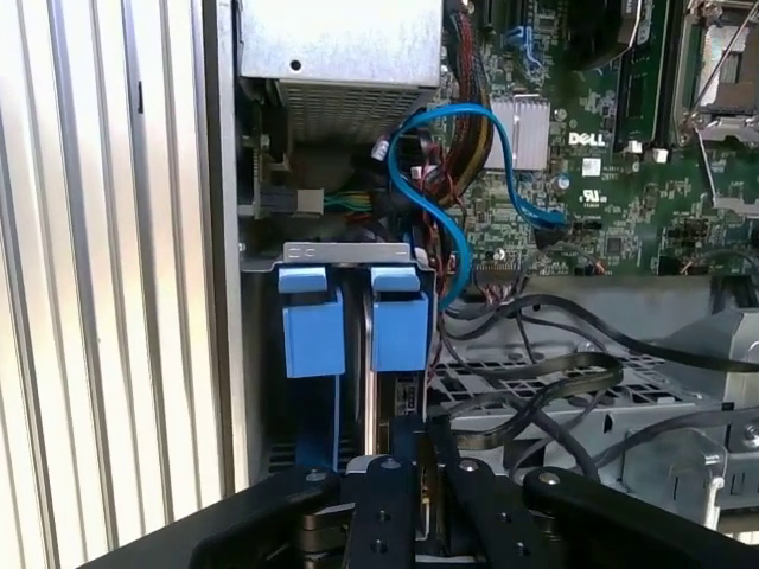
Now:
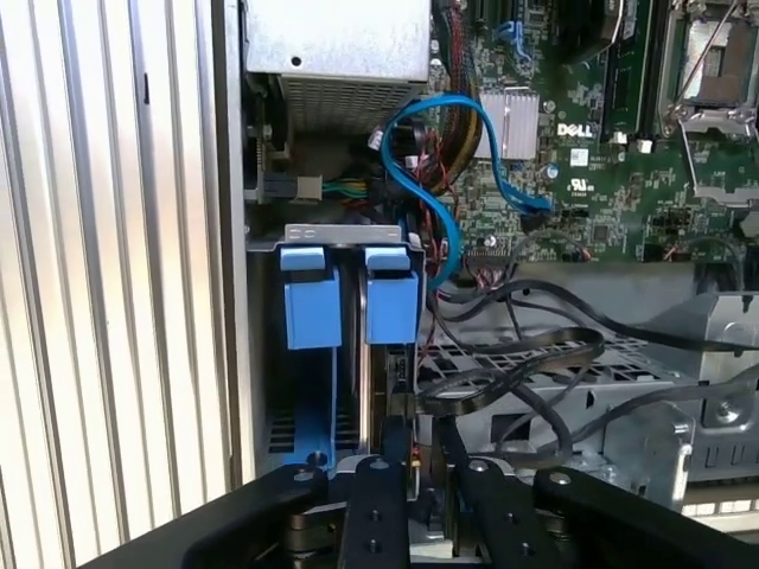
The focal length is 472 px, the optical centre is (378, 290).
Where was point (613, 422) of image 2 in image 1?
[634, 449]
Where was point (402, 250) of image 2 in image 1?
[411, 270]
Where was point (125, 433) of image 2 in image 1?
[116, 457]
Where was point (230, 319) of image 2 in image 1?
[223, 347]
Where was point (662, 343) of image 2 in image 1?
[682, 362]
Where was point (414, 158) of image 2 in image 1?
[419, 169]
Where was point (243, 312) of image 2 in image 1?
[238, 339]
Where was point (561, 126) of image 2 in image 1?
[573, 135]
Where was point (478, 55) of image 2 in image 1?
[487, 61]
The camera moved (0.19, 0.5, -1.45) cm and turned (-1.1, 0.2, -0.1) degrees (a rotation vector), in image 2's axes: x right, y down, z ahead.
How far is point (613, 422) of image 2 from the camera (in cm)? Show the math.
In image 1: (634, 449)
Lens distortion: small
With the camera's turn undone = (634, 449) rotated by (1.1, -0.2, 0.1) degrees = (630, 439)
Disparity in x = 630 − 613 = 17 px
Pixels from centre = 630 − 378 = 252 px
Depth = (focal length × move right − pixels from centre × move ahead) / disparity = (472 × 0.19 − 252 × (-1.45)) / 17 = (89.68 − (-365.4)) / 17 = 455.08 / 17 = 26.8 cm
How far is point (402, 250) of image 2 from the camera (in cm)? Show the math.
In image 1: (411, 270)
Lens distortion: small
With the camera's turn undone = (411, 270) rotated by (1.1, -0.2, 0.1) degrees = (409, 261)
Disparity in y = 261 − 250 = 11 px
Pixels from centre = 261 − 290 = -29 px
Depth = (focal length × move down − pixels from centre × move ahead) / disparity = (472 × 0.5 − (-29) × (-1.45)) / 11 = (236 − 42.05) / 11 = 193.95 / 11 = 17.6 cm
